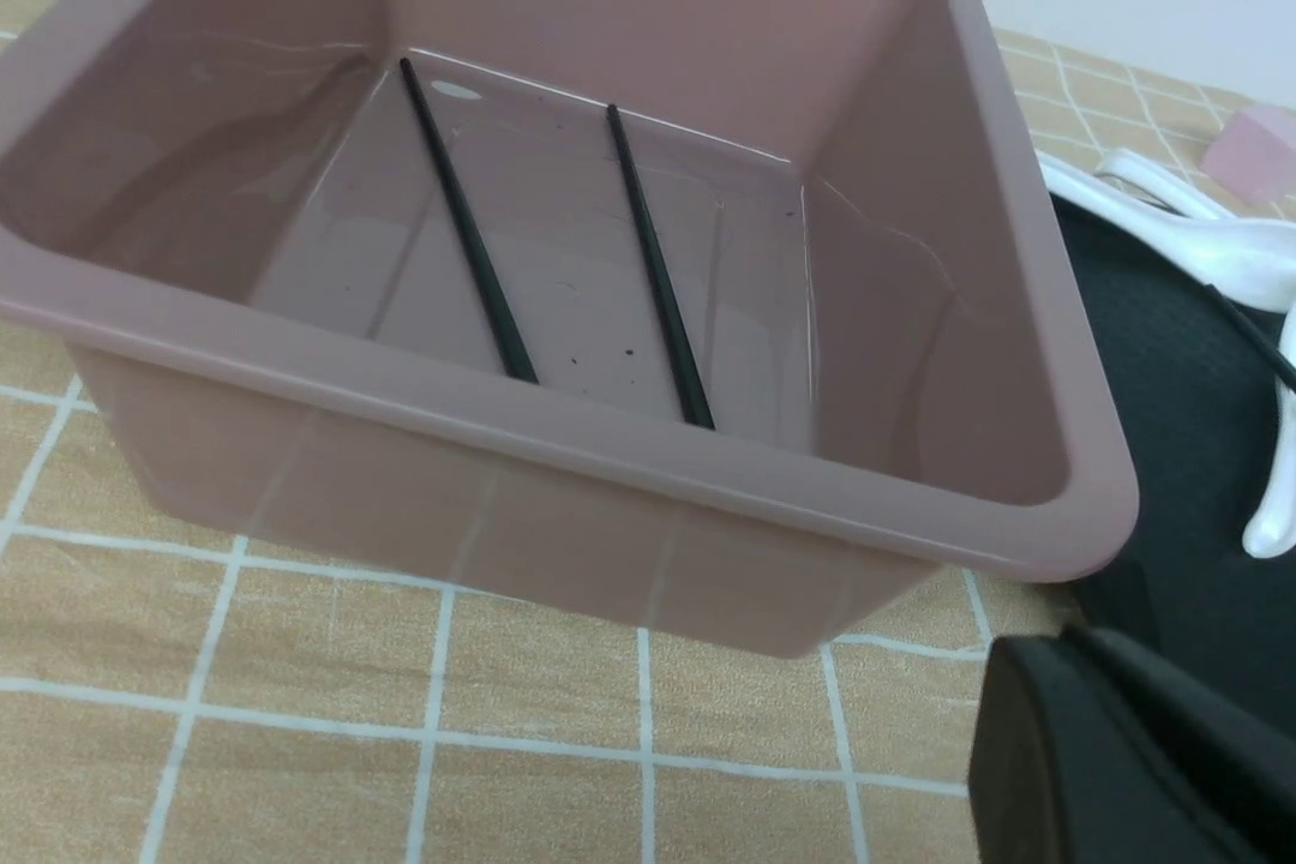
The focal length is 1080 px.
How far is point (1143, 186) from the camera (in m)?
0.456
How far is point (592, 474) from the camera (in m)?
0.178
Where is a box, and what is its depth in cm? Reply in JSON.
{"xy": [535, 431], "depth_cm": 17.5}
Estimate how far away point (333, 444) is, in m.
0.196
